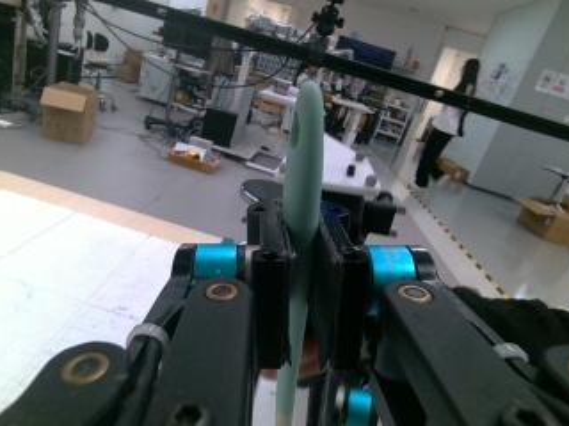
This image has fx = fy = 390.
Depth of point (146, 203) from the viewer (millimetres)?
Approximately 2135 mm.
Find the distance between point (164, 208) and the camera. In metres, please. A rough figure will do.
I'd say 2.14 m.
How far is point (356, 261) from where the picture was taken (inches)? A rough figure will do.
3 in or so.
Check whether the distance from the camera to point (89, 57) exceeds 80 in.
yes
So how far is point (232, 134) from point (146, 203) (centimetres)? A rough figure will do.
About 150 cm.
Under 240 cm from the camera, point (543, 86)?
no
